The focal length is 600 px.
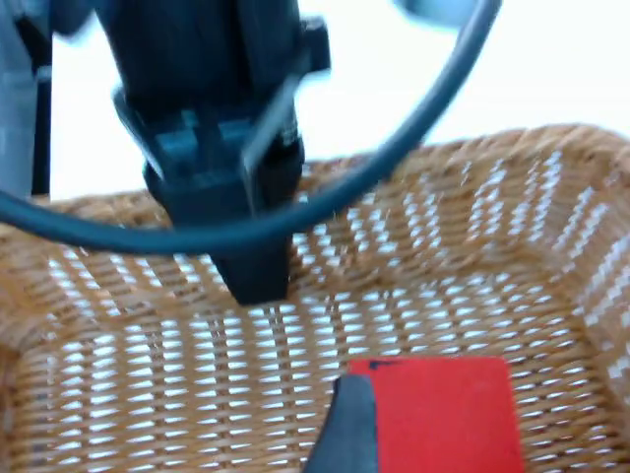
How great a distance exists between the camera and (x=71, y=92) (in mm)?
521

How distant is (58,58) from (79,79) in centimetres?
3.3

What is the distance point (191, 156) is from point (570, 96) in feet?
1.58

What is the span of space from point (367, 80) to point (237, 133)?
1.314 feet

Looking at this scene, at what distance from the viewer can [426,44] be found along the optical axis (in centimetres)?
59.4

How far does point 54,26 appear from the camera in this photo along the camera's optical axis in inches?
6.60

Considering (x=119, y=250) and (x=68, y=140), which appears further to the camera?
(x=68, y=140)

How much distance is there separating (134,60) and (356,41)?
452 millimetres

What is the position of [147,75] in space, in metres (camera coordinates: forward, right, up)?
(0.182, -0.050, 0.054)

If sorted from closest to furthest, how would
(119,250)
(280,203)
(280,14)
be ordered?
(119,250)
(280,14)
(280,203)

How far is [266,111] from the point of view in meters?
0.20

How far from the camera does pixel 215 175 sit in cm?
18.6

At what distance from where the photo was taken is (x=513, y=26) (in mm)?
605

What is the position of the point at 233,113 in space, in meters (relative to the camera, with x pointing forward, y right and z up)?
(0.198, -0.026, 0.046)

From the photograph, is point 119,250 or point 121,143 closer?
point 119,250

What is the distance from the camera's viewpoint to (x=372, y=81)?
22.36 inches

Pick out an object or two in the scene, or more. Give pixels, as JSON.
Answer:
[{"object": "cube", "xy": [442, 414]}]

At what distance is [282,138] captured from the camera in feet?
0.70
